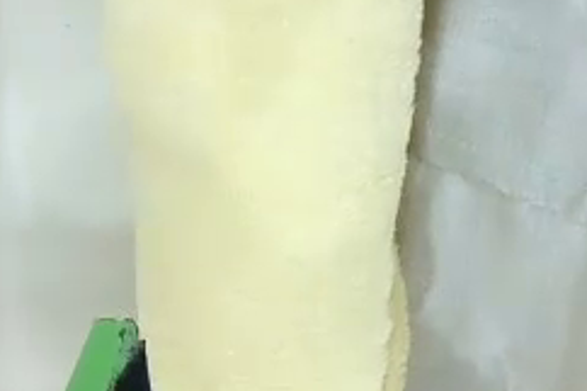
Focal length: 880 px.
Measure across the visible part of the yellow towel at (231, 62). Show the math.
Actual size ≈ 7.4 cm
Edges: (109, 56), (417, 73)
Size in pixels = √((417 − 109)² + (73 − 56)²) = 308 px
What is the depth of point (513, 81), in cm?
25.4
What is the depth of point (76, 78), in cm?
24.6
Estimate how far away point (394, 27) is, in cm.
20.2
